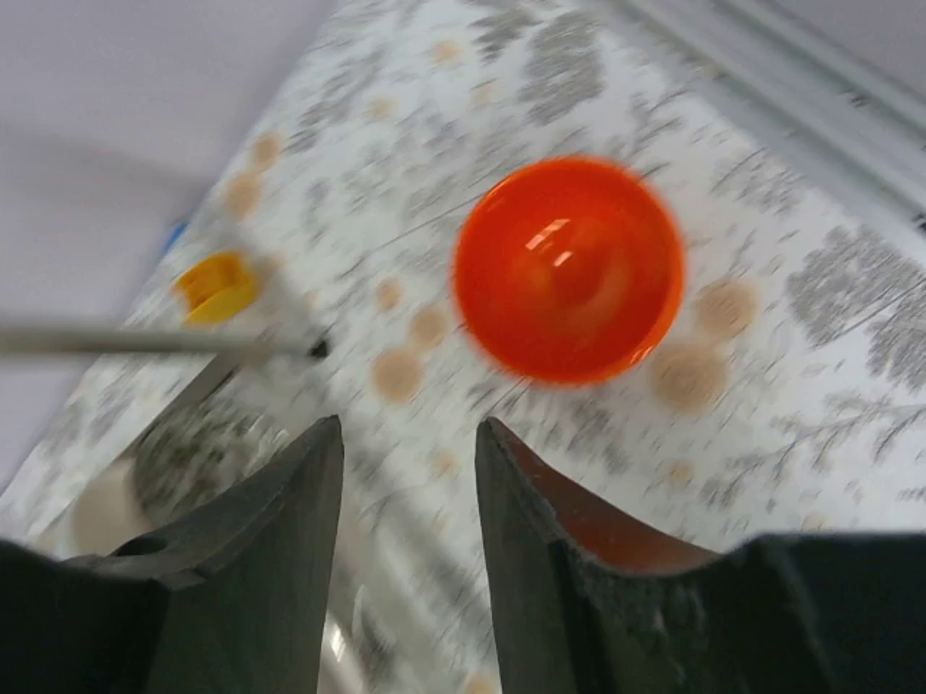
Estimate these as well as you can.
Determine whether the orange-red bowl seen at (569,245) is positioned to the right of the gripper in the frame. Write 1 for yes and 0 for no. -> 1
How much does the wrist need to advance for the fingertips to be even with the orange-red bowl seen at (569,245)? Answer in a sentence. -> The remaining forward travel before the fingers are even with the orange-red bowl seen at (569,245) is 0.174 meters.
